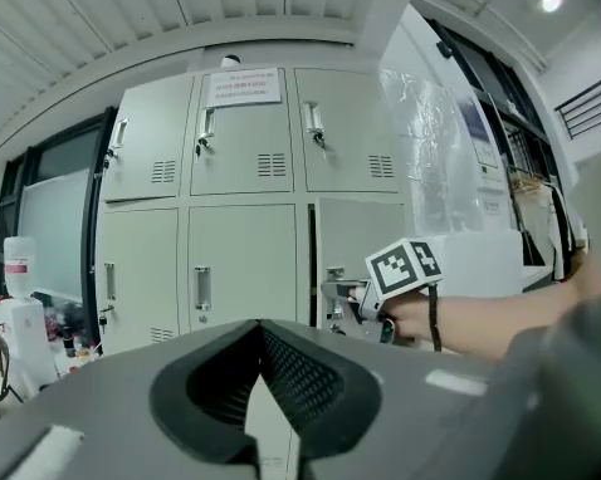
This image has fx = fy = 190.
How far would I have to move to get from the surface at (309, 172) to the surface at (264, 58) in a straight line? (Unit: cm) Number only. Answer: 116.8
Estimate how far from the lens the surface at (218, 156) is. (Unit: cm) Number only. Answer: 42.4
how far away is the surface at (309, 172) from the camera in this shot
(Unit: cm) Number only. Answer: 45.4
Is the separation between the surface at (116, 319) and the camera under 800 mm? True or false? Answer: true
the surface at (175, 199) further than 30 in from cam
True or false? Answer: false
